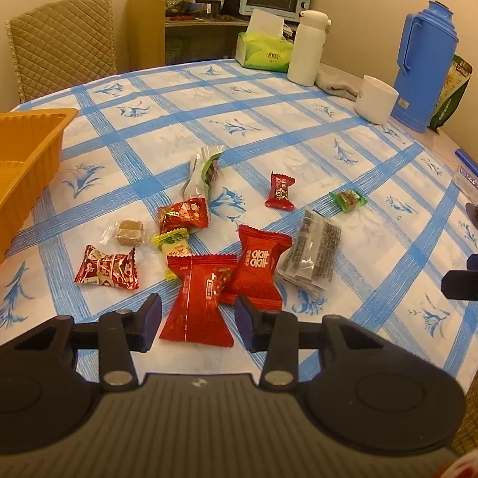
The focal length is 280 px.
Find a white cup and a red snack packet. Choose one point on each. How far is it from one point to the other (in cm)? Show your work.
White cup: pixel (376, 98), depth: about 41.1 cm
Red snack packet: pixel (194, 319), depth: about 17.9 cm
Offset in the image plane: about 47.8 cm
Depth offset = 41.1 - 17.9 = 23.2 cm
Distance = sqrt(offset in the image plane^2 + depth offset^2) = sqrt(47.8^2 + 23.2^2) = 53.1 cm
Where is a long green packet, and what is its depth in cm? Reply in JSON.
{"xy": [257, 52], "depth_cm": 53.9}
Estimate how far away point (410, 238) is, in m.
0.264
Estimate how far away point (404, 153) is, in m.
0.396
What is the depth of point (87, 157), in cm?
31.5
